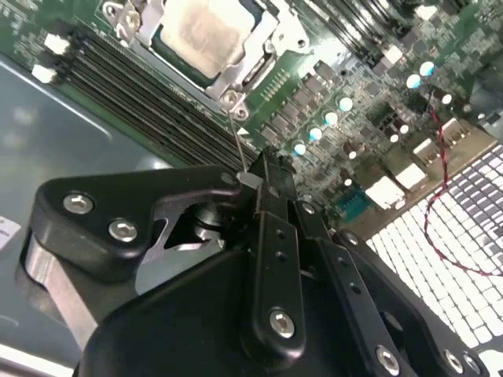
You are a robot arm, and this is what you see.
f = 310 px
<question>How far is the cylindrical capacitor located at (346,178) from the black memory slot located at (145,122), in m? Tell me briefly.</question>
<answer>0.14 metres</answer>
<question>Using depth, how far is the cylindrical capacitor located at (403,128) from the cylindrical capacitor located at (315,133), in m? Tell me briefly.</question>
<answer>Close to 0.06 metres.</answer>
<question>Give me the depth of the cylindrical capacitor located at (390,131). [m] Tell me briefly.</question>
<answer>The cylindrical capacitor located at (390,131) sits about 0.20 metres away.</answer>
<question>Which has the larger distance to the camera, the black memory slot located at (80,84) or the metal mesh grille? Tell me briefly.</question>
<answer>The black memory slot is further.</answer>
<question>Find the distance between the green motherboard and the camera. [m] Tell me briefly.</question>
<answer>Close to 0.20 metres.</answer>
